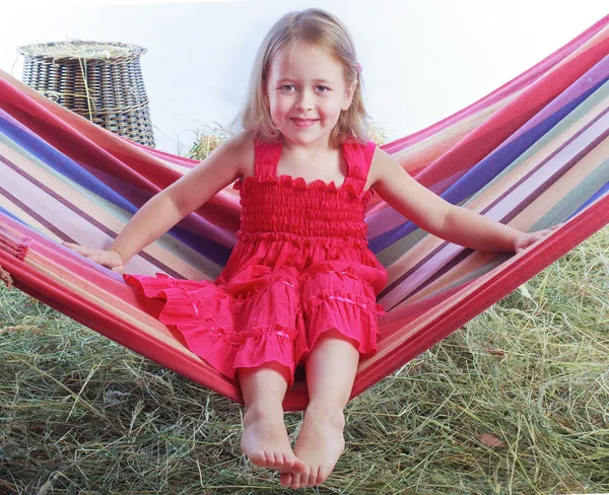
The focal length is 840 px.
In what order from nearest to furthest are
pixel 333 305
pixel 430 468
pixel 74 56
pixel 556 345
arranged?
pixel 333 305 < pixel 430 468 < pixel 556 345 < pixel 74 56

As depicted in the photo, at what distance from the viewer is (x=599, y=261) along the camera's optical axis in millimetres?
2734

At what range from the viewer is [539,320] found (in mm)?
2412

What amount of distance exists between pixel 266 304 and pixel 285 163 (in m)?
0.35

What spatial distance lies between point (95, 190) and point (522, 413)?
3.50 feet

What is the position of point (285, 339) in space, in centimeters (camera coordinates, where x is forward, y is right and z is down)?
(140, -3, 15)

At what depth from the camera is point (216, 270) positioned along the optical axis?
6.03 ft

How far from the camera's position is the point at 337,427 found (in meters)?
1.31

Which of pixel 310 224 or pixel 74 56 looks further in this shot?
pixel 74 56

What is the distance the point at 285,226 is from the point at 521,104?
602 millimetres

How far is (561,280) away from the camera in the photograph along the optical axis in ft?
8.58

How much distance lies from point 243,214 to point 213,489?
1.80ft

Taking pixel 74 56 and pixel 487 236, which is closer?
pixel 487 236

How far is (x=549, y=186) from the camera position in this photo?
5.29 ft

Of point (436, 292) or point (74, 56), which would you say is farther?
point (74, 56)

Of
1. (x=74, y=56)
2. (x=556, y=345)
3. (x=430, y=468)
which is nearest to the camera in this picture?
(x=430, y=468)

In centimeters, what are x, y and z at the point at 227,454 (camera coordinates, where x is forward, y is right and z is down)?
(177, -16, 44)

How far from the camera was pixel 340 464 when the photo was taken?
1.73m

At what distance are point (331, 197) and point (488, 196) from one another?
340 mm

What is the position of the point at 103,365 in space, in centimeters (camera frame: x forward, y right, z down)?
(213, -51, 30)

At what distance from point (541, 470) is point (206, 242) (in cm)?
85

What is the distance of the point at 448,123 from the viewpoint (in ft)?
6.83

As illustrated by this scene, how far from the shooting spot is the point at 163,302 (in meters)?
1.48
